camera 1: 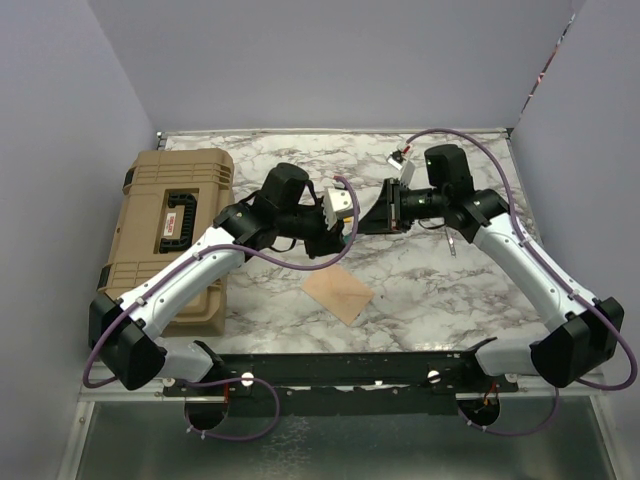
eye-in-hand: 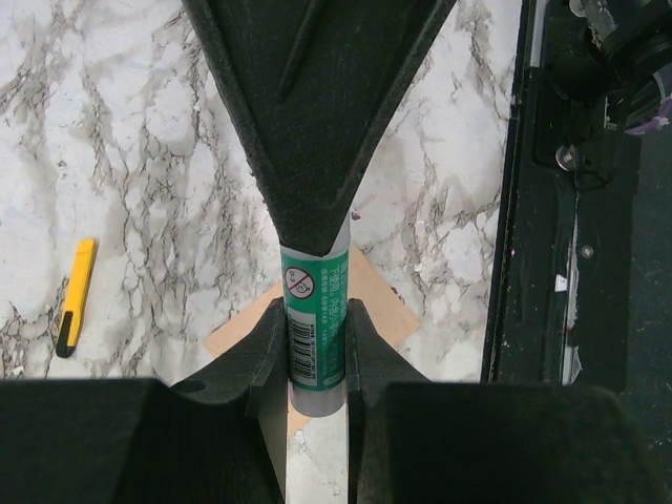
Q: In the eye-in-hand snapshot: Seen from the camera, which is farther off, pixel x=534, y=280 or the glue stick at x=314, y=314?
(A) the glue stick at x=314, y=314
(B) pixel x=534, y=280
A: (B)
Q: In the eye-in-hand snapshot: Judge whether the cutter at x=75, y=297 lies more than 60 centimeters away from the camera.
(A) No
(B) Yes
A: (A)
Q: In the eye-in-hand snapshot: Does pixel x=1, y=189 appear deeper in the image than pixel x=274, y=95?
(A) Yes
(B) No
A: (A)
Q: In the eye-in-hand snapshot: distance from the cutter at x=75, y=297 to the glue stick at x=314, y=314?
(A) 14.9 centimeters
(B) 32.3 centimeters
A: (B)
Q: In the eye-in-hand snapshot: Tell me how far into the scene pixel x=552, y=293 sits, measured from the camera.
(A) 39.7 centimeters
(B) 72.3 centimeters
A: (A)
